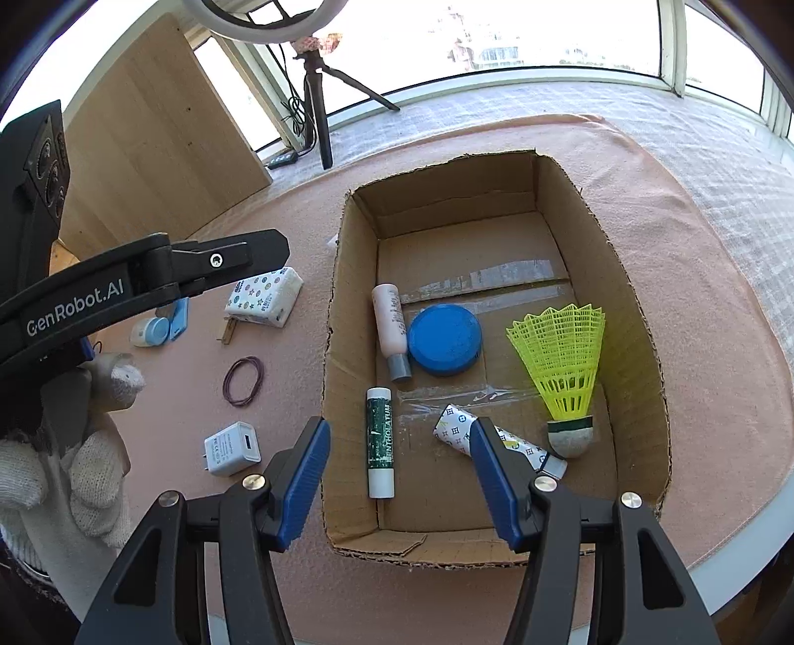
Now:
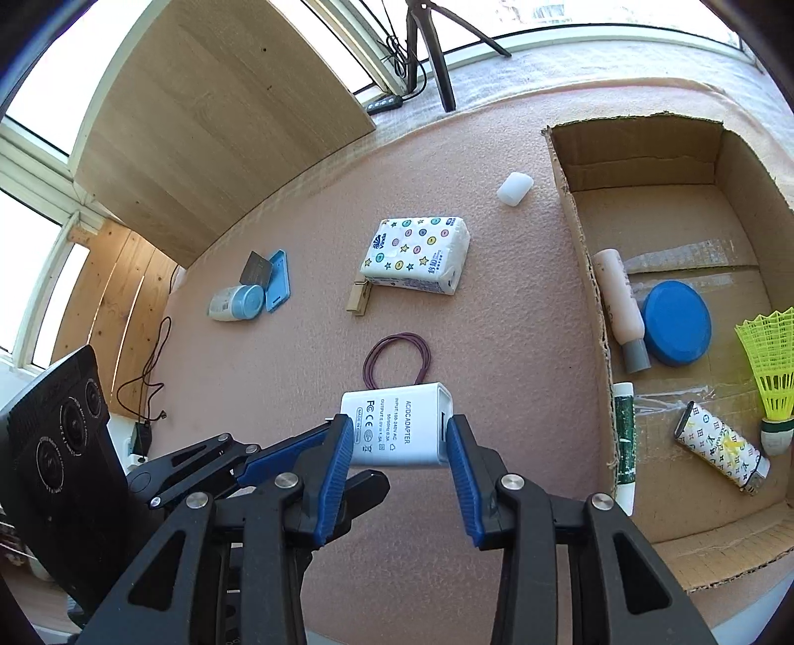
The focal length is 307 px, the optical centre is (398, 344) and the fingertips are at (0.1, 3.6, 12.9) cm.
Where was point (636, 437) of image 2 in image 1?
[390, 432]
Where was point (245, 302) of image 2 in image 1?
[154, 331]
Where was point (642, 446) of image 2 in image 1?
[405, 442]
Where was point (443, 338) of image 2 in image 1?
[272, 359]
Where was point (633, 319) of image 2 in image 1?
[392, 338]
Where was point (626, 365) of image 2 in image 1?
[390, 374]
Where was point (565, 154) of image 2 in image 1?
[373, 208]
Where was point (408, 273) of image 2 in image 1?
[251, 311]
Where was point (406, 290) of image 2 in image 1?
[255, 324]
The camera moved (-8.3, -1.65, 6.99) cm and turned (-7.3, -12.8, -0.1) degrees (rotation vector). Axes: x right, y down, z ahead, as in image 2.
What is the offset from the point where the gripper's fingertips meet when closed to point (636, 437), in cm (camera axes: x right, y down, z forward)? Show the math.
Same point in image 1: (390, 432)
Lens distortion: too large to triangulate
Estimated depth ≈ 12.2 cm
Right of the camera ≈ 12.7 cm
Down from the camera ≈ 5.0 cm
From the fingertips = (right, down, depth) − fingertips = (12.7, 5.0, 12.2) − (0.1, 3.6, 12.9) = (12.6, 1.4, -0.7) cm
If I closed now, would that point be between the fingertips? no
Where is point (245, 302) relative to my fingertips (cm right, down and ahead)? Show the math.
Same point in image 1: (154, 331)
Lens distortion: too large to triangulate
Estimated depth ≈ 31.1 cm
Right of the camera ≈ -17.1 cm
Down from the camera ≈ -4.7 cm
From the fingertips = (right, down, depth) − fingertips = (-17.1, -4.7, 31.1) − (0.1, 3.6, 12.9) = (-17.2, -8.3, 18.2) cm
If I closed now, would that point be between the fingertips? no
